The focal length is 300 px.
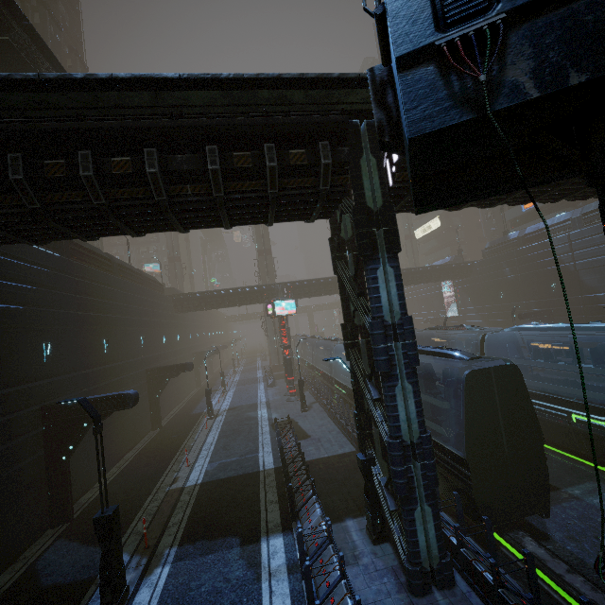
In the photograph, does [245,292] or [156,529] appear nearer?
[156,529]

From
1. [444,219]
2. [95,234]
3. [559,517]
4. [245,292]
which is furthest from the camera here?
[444,219]

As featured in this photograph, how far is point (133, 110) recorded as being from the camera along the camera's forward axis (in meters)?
6.78

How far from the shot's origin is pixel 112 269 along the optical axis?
2175cm

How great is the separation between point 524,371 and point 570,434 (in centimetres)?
509

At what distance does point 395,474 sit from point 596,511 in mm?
9258

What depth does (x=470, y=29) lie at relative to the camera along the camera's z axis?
195cm

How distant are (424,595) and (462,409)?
4735mm

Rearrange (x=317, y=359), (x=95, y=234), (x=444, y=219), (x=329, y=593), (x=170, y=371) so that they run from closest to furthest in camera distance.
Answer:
(x=329, y=593) → (x=95, y=234) → (x=170, y=371) → (x=317, y=359) → (x=444, y=219)

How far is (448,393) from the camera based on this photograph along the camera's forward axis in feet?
35.3

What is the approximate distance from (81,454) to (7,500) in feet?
15.2

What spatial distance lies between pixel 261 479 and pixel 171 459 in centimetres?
700

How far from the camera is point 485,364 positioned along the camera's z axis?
56.9 feet

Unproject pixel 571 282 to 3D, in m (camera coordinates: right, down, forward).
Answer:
(25.85, -1.95, 29.08)

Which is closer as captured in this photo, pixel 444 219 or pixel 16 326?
pixel 16 326

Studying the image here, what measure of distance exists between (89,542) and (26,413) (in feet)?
17.7

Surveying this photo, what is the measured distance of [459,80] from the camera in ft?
6.61

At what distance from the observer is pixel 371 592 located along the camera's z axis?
24.8 feet

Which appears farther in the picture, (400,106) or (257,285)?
(257,285)

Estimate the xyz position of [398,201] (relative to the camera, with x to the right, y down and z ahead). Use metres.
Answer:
(2.96, -3.11, 9.34)

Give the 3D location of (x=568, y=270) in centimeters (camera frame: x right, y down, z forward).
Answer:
(2551, -304, 2900)

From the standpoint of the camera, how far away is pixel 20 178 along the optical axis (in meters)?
6.30

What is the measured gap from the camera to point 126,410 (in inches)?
797
